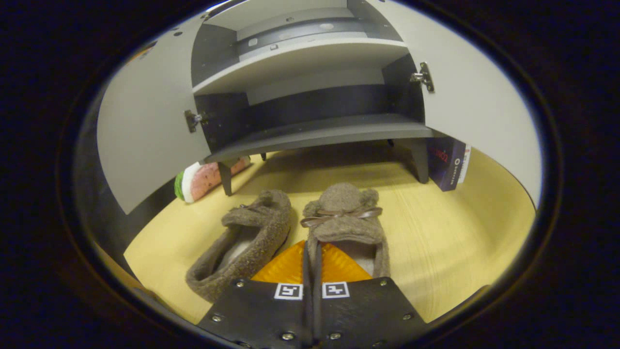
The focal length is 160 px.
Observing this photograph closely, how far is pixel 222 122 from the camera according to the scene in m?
0.359

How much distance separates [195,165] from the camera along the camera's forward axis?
1.180 feet

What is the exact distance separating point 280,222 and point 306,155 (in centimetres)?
35.3

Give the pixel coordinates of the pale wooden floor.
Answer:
[450,232]

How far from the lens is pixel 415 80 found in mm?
166

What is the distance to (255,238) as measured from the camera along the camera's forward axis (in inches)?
5.76

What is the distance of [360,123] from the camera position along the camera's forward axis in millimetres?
285

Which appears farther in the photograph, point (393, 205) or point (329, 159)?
point (329, 159)

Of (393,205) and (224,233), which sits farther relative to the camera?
(393,205)

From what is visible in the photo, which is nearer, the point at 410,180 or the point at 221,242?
the point at 221,242

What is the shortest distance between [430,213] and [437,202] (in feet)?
0.120

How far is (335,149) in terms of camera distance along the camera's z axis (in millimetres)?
503

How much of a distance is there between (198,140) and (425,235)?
466 mm

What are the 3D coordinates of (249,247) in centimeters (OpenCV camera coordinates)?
(-6.1, 7.8, 13.2)

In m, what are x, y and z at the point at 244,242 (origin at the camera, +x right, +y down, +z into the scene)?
(-0.083, 0.091, 0.166)

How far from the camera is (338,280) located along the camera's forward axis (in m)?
0.076

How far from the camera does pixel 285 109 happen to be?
464 mm

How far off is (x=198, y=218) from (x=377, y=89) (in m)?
0.647
